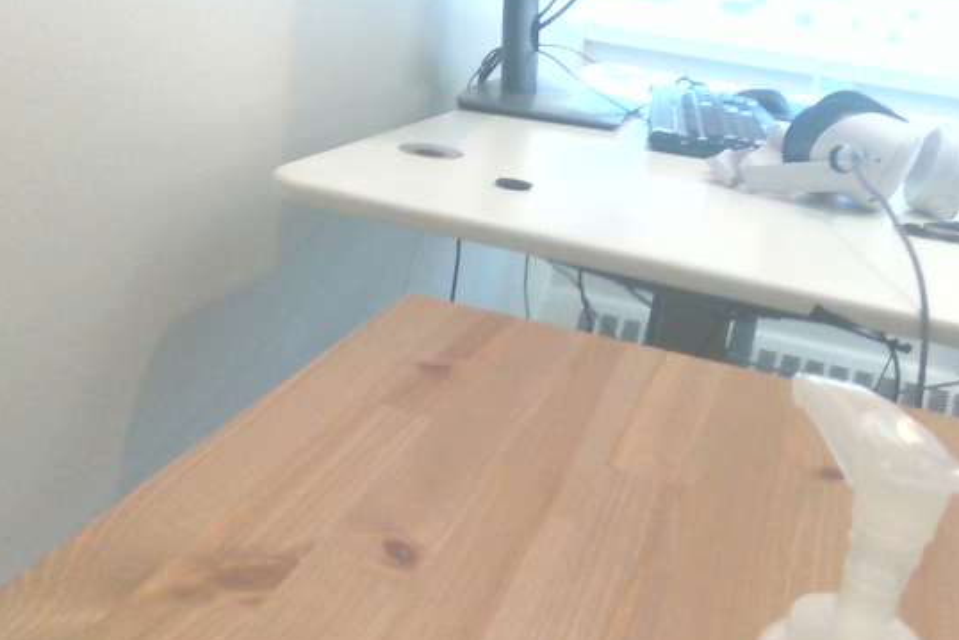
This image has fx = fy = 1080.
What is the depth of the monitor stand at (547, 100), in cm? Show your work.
Real size ≈ 23.1 cm
Endpoints: (467, 88), (627, 112)
Size in the image = √((627 − 467)² + (112 − 88)²) = 162 px
Distance = focal length × real size / size in the image = 1080 × 23.1 / 162 = 154.0 cm
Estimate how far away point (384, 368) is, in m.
0.628
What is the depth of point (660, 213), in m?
1.021
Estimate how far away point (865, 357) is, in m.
2.291
